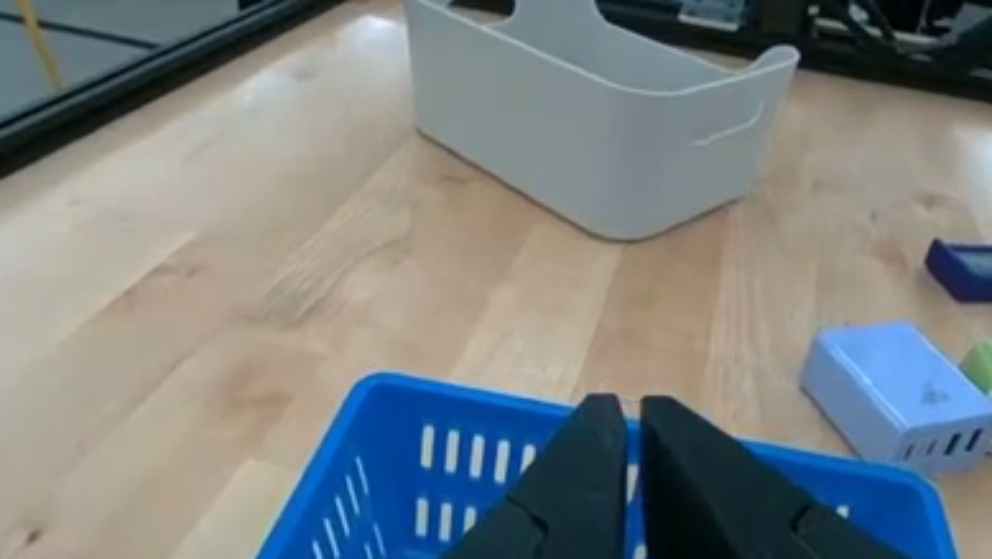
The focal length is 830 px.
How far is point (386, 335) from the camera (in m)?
0.34
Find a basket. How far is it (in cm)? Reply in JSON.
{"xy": [592, 116], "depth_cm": 38.3}
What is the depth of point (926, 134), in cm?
61.2
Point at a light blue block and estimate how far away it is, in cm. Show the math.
Pixel: (916, 422)
Opposite edges: (826, 329), (963, 466)
Span in the image = sqrt((963 - 826)^2 + (466 - 329)^2) = 194 px
Physical span ≈ 6.9 cm
Distance = focal length * physical span / span in the image = 830 * 6.9 / 194 = 29.5 cm
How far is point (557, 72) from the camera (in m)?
0.39
